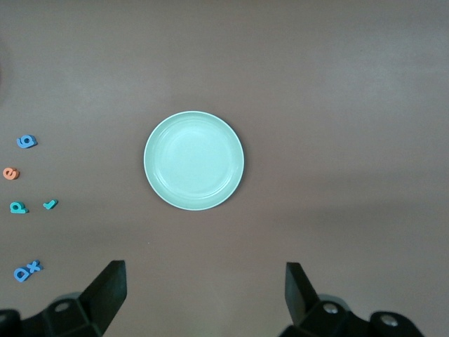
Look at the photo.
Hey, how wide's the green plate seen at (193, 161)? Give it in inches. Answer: Around 7.9 inches across.
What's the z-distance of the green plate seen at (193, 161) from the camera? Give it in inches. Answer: Approximately 21.9 inches.
